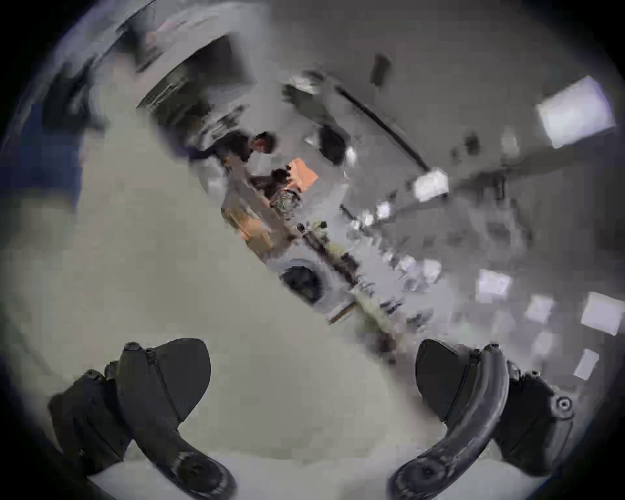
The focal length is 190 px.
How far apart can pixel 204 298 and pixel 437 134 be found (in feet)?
17.894

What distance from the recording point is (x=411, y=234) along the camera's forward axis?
7.462 m

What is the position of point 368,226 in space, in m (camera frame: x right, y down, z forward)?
(2.545, -1.088, 8.099)

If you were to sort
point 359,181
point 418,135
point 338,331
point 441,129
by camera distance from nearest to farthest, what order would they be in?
point 338,331
point 441,129
point 418,135
point 359,181

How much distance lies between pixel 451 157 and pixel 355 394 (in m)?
5.520

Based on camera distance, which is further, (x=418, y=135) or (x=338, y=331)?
(x=418, y=135)

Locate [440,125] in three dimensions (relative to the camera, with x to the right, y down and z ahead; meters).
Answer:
(3.135, -3.033, 3.117)

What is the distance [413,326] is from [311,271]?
355.6 cm

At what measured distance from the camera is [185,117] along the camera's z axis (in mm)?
3029

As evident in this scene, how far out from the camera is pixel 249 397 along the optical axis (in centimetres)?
24.8

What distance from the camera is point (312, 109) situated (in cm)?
496.0

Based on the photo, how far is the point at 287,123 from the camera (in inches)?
216.54

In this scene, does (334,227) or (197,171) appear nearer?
(197,171)

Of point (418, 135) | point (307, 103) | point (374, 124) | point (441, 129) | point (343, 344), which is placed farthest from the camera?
point (374, 124)

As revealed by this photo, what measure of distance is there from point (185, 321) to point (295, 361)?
305 mm

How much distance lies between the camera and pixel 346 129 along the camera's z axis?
6311 millimetres

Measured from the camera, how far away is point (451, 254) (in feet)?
20.482

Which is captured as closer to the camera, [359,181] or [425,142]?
[425,142]

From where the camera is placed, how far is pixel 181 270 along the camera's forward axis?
36.6cm

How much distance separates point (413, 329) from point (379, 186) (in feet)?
19.933

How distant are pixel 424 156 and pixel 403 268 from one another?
4846 mm

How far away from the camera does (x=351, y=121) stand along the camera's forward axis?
5837mm

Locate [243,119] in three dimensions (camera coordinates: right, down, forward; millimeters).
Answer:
(-1985, -3772, 4273)
